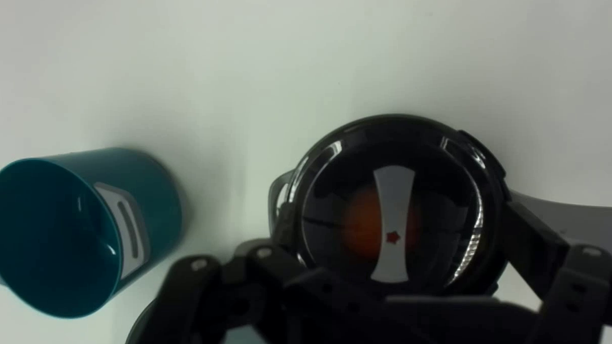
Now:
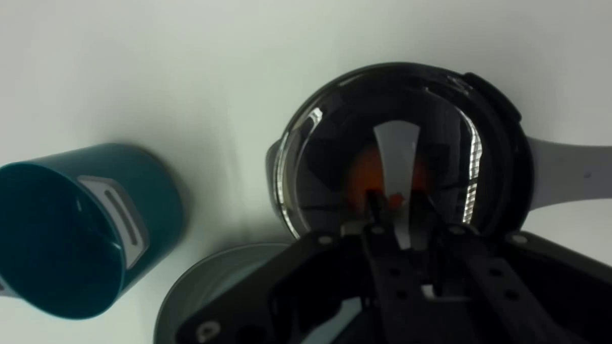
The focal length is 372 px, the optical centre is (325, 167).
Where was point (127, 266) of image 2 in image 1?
[122, 275]
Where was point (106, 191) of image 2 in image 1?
[119, 202]
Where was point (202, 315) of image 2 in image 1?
on the gripper
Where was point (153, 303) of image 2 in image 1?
[134, 306]
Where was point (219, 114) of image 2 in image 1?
[232, 137]
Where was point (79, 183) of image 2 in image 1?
[94, 189]
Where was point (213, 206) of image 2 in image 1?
[211, 221]
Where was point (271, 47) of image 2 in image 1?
[292, 84]
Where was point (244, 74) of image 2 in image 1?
[263, 104]
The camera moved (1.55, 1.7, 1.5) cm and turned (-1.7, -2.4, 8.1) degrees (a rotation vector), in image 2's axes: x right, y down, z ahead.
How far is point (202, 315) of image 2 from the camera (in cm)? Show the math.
In image 1: it moves with the camera, so can't triangulate
Depth ≈ 8.9 cm
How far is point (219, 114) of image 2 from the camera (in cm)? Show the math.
In image 1: (232, 137)
Lens distortion: small
With the camera's turn undone = (232, 137) rotated by (1.7, 2.4, -8.1) degrees = (244, 138)
Parallax in x = 244 - 219 = 25 px
Pixels from centre = 244 - 325 = -81 px
Depth = (focal length × move right - pixels from centre × move ahead) / parallax = (372 × 1.55 - (-81) × 1.5) / 25 = (576.6 - (-121.5)) / 25 = 698.1 / 25 = 27.9 cm
